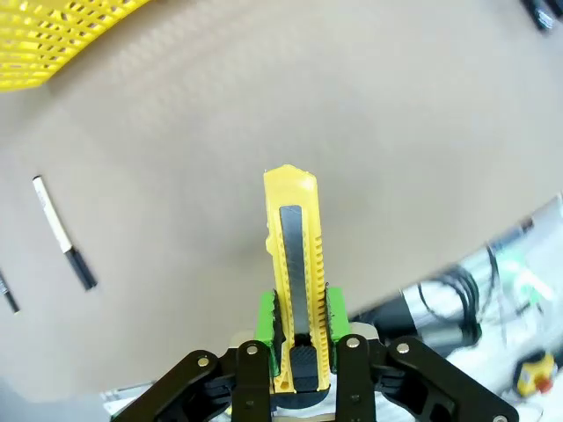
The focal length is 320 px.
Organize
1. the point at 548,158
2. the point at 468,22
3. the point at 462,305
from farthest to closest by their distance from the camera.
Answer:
the point at 462,305 > the point at 548,158 > the point at 468,22

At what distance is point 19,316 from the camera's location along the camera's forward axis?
0.323 metres

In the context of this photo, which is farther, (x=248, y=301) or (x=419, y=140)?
(x=248, y=301)

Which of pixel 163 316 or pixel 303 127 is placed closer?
pixel 303 127

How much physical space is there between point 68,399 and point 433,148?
597 mm

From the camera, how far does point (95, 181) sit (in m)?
0.273

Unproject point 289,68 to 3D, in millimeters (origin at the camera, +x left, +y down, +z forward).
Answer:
(-8, -122, 245)

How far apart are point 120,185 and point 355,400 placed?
0.273 m

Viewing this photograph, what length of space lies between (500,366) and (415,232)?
503mm

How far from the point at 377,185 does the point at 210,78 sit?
17.0cm

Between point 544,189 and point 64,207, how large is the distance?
0.518 m

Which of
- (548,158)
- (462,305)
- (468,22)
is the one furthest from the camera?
(462,305)

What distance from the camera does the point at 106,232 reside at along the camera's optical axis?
28.7 centimetres

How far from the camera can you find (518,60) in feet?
0.756

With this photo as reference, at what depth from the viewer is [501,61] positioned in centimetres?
23.2

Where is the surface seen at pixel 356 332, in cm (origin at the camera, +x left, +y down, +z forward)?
(-3.0, 4.7, 11.8)

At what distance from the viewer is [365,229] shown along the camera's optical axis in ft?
0.920

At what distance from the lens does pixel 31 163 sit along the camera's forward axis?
26.9cm

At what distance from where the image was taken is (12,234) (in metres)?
0.291

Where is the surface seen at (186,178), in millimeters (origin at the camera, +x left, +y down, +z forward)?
(82, -33, 271)

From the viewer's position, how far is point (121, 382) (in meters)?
0.341

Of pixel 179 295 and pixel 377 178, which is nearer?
pixel 377 178

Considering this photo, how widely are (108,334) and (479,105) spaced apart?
0.466 metres
